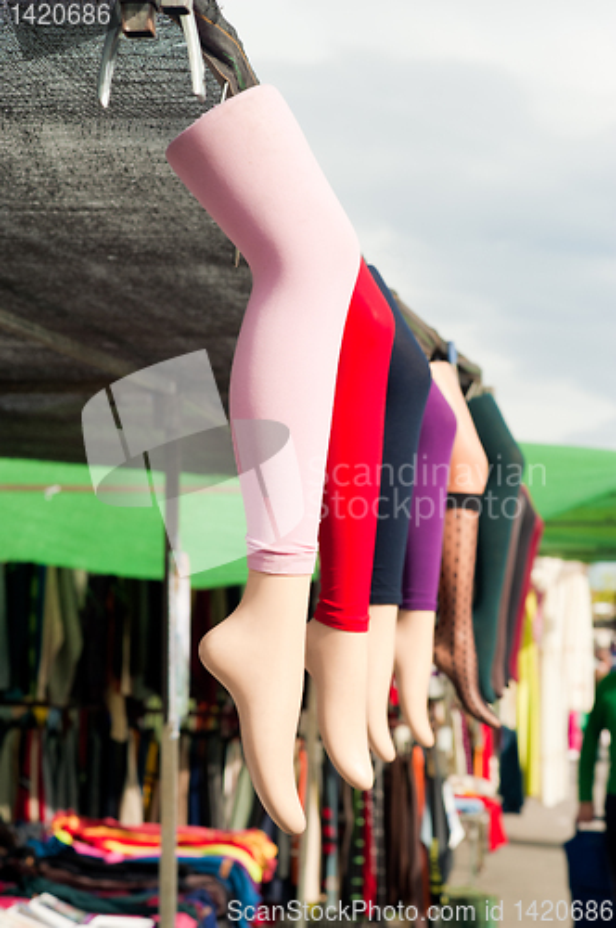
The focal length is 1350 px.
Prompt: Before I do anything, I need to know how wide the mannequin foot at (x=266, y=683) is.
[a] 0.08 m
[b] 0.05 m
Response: a

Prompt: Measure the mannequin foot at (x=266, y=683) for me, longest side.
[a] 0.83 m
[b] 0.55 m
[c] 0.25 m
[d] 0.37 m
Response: c

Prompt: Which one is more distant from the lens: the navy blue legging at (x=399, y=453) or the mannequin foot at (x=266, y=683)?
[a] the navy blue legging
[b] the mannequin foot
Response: a

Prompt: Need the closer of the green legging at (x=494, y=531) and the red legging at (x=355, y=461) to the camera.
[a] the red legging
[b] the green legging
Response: a

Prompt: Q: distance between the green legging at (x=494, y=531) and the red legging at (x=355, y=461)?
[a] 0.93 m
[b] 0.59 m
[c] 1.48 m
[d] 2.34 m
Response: a

